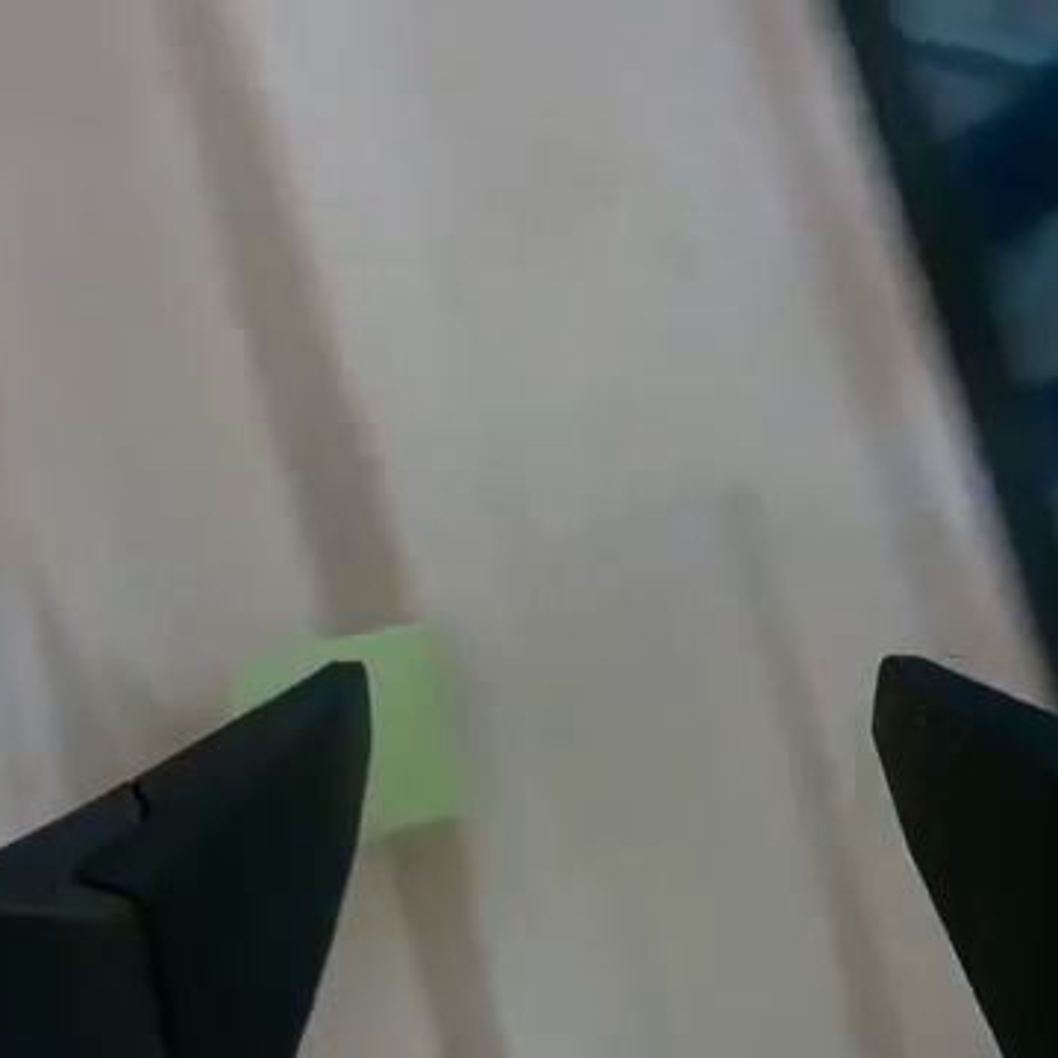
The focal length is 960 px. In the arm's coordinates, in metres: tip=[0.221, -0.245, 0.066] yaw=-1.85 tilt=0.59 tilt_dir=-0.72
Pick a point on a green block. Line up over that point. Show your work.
Green block: pixel (412, 797)
Where the gripper would land: (482, 709)
Offset right in the picture ≈ -0.017 m
Offset up in the picture ≈ -0.014 m
Picture right, in the arm's axes = (cos(yaw), sin(yaw)) = (cos(-1.85), sin(-1.85)) = (-0.276, -0.961)
Picture up, in the arm's axes = (-sin(yaw), cos(yaw)) = (0.961, -0.276)
Move = offset right × picture right + offset up × picture up = -0.017 × (-0.276, -0.961) + (-0.014) × (0.961, -0.276) = (-0.009, 0.020) m
New position = tip + move = (0.221, -0.245) + (-0.009, 0.020) = (0.212, -0.225) m
Length of the move = √((-0.009)² + 0.020²) = 0.022 m
Lined up before moving (within 0.02 m)? 0.022 ≥ 0.02, so no
